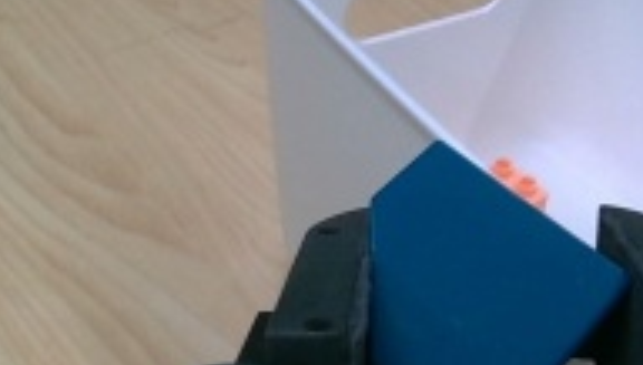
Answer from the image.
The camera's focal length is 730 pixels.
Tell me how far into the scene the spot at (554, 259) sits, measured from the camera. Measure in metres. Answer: roughly 0.087 metres
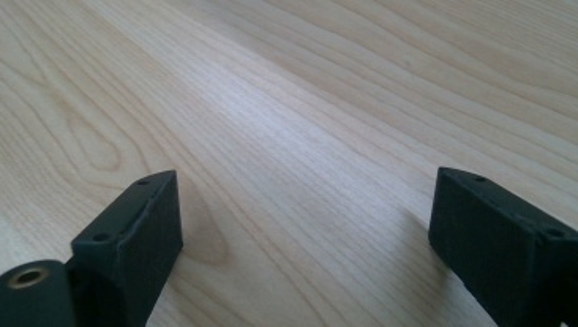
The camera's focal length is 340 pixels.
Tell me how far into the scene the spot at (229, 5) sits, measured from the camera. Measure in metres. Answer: roughly 0.157 metres
